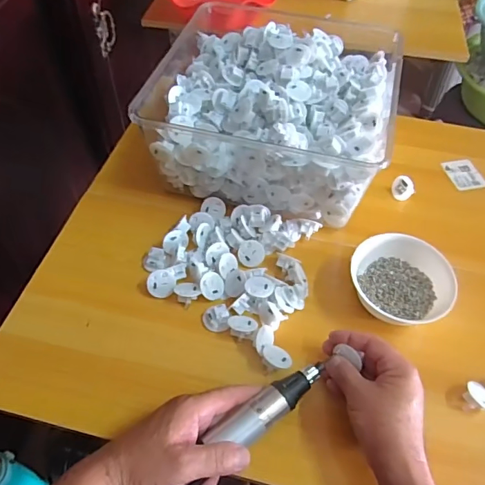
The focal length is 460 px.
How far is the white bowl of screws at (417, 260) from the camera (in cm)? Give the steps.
Edges: (351, 280), (457, 280)
True size ≈ 12.4 cm
Size in pixels = 457 − 351 = 106 px
Distance from the camera = focal length × true size ÷ size in pixels = 460 × 12.4 ÷ 106 = 53.8 cm
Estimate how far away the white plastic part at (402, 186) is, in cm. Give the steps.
Edges: (402, 175), (402, 201)
True size ≈ 3.9 cm
Size in pixels = 201 − 175 = 26 px
Distance from the camera = focal length × true size ÷ size in pixels = 460 × 3.9 ÷ 26 = 69.0 cm
